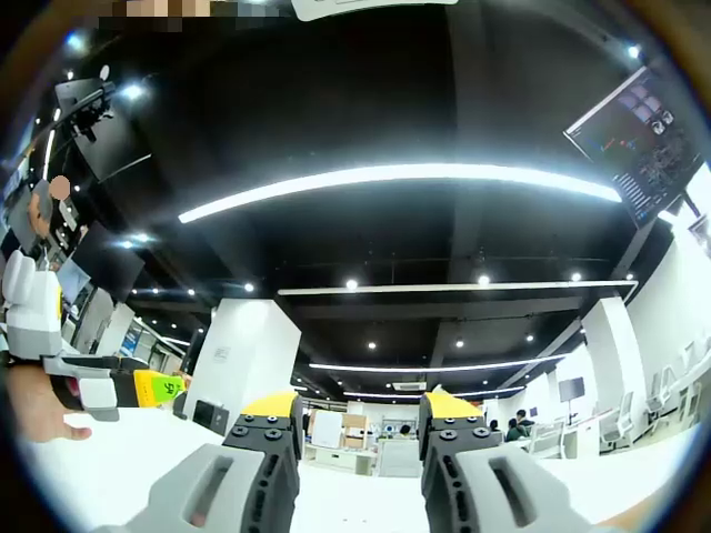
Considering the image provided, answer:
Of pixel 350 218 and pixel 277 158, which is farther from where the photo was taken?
pixel 350 218

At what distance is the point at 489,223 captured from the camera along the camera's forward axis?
239.2cm

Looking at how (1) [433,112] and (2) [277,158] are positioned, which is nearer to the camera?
(1) [433,112]

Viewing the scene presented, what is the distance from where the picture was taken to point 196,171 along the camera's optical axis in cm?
209.5

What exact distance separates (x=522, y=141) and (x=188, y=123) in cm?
342.7

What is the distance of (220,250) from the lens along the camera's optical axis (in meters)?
2.799

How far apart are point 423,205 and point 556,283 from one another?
2.218 metres

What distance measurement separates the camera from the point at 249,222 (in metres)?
2.871

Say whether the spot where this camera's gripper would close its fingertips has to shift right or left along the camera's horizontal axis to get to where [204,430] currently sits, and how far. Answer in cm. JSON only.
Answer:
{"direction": "left", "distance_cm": 83.9}

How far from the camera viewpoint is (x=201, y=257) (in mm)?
3126

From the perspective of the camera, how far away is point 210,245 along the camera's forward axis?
2727 mm

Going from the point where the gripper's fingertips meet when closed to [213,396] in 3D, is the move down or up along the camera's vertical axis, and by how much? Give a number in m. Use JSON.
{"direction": "down", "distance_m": 1.396}

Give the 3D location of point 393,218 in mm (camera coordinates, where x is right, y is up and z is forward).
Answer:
(404, 737, 2603)

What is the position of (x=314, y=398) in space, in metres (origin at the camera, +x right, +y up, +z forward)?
(-1.108, -2.943, 5.409)

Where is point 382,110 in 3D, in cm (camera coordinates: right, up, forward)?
(20.9, 149.3, 163.1)

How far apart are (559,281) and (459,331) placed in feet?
7.083

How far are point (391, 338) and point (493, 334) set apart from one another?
214.9 centimetres

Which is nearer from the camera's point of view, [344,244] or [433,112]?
[433,112]

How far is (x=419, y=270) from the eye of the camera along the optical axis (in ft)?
10.511

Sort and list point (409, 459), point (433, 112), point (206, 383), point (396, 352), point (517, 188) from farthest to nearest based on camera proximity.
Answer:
point (396, 352) > point (206, 383) > point (517, 188) > point (433, 112) > point (409, 459)

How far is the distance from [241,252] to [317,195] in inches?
57.00

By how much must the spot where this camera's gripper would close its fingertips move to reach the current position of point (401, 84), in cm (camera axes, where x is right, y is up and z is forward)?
(34.3, 168.7, 127.5)

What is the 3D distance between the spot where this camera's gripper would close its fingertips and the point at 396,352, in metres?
5.330

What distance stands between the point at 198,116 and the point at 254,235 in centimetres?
193.0

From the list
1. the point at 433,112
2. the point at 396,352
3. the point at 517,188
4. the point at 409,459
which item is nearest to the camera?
the point at 409,459

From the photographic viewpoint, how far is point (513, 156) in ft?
5.436

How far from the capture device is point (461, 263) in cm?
294.2
